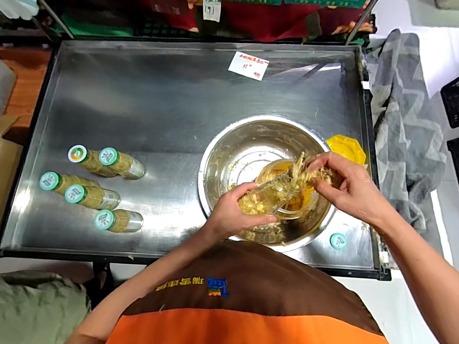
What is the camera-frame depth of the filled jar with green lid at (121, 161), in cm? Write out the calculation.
Opposite edges: (99, 153), (144, 174)
Physical size across the line of sight ≈ 15.5 cm
Apparent size = √((144 - 99)² + (174 - 153)²) = 50 px
Focal length ≈ 200 px
Distance from the camera = focal length · physical size / apparent size = 200 · 15.5 / 50 = 62.0 cm
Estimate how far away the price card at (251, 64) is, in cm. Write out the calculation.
Opposite edges: (231, 60), (265, 71)
Physical size across the line of sight ≈ 13.4 cm
Apparent size = √((265 - 231)² + (71 - 60)²) = 36 px
Distance from the camera = focal length · physical size / apparent size = 200 · 13.4 / 36 = 74.4 cm
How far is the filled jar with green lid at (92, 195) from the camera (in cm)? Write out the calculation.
Opposite edges: (64, 192), (119, 202)
Physical size across the line of sight ≈ 17.0 cm
Apparent size = √((119 - 64)² + (202 - 192)²) = 56 px
Distance from the camera = focal length · physical size / apparent size = 200 · 17.0 / 56 = 60.7 cm
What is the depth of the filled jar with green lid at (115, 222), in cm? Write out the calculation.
Opposite edges: (93, 220), (143, 220)
Physical size across the line of sight ≈ 14.6 cm
Apparent size = 143 - 93 = 50 px
Distance from the camera = focal length · physical size / apparent size = 200 · 14.6 / 50 = 58.4 cm
